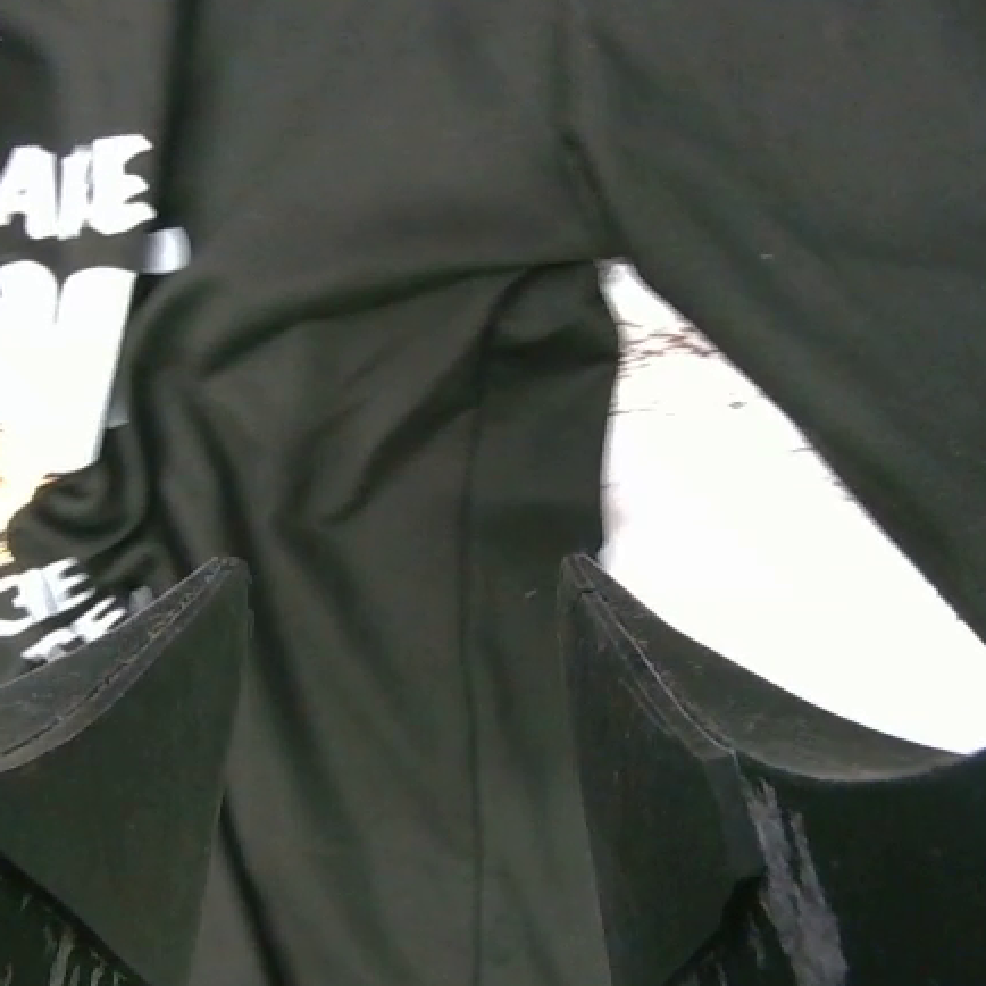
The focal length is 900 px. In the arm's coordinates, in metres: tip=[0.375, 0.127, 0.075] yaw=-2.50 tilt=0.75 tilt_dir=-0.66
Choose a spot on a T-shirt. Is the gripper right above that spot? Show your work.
T-shirt: pixel (862, 137)
Going straight down, the gripper lands at: (469, 510)
Error right in the image ≈ 0.078 m
Error up in the image ≈ 0.076 m
Image right, in the arm's axes = (cos(yaw), sin(yaw)) = (cos(-2.50), sin(-2.50)) = (-0.801, -0.598)
Image up, in the arm's axes = (-sin(yaw), cos(yaw)) = (0.598, -0.801)
Move = error right × image right + error up × image up = 0.078 × (-0.801, -0.598) + 0.076 × (0.598, -0.801) = (-0.017, -0.108) m
New position = tip + move = (0.375, 0.127) + (-0.017, -0.108) = (0.358, 0.019) m
Distance to move = √((-0.017)² + (-0.108)²) = 0.109 m
Lined up (within 0.02 m)? 0.109 ≥ 0.02, so no
